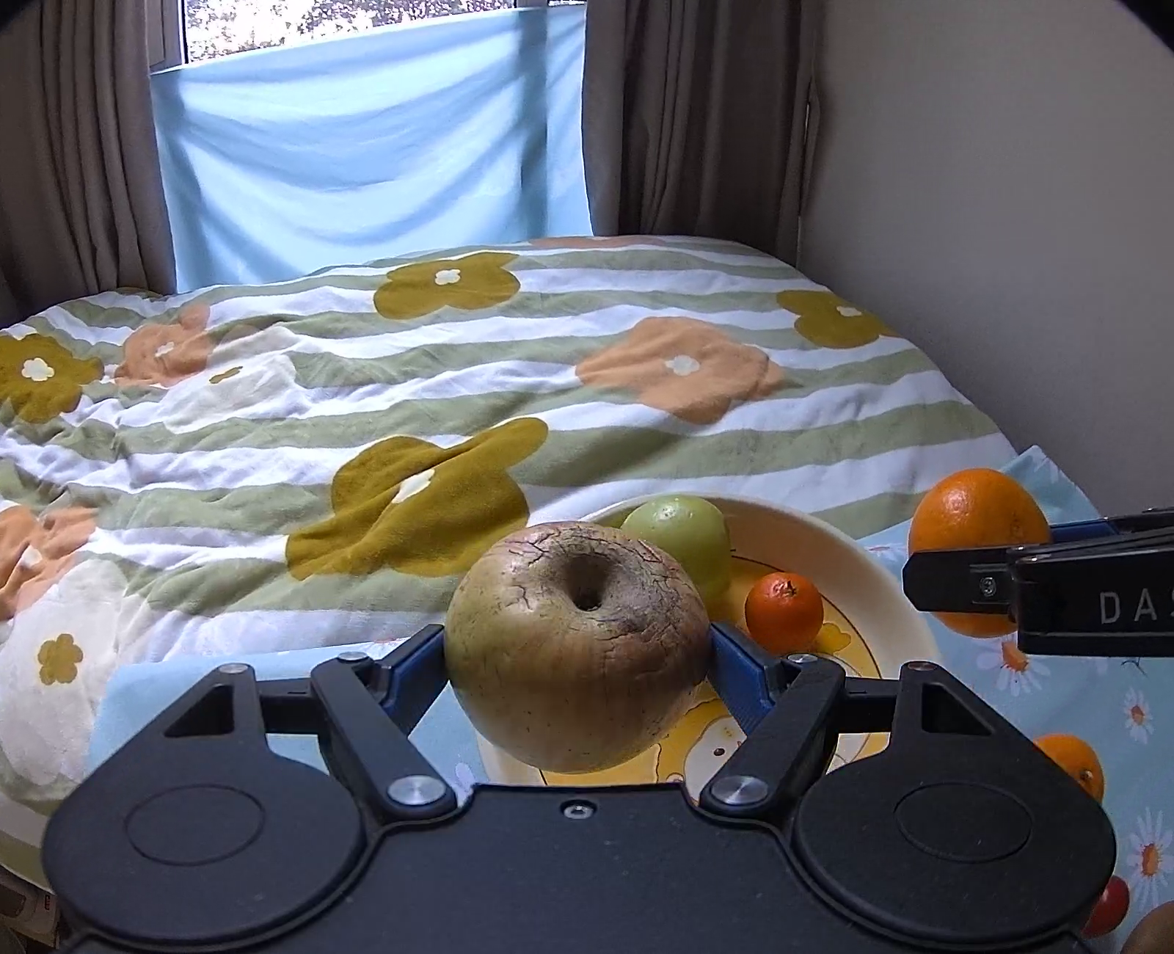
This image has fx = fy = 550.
If the small tangerine @ [784, 613] were packed so it is in the same image column as the brown wrinkled apple @ [576, 646], would that mean pushing it left?
A: no
B: yes
B
Which would be the incorrect pick if the instruction was 'take the one on the right in this view', the large orange @ [976, 529] or the green apple @ [686, 533]?
A: the large orange
B: the green apple
B
Which border of the image, left or right, is nearer to the small tangerine @ [784, 613]?
A: left
B: right
B
Were the wrist camera rolled upside down about its lens axis, would the large orange @ [976, 529] show up to the left or right of the brown wrinkled apple @ [576, 646]?
A: right
B: left
B
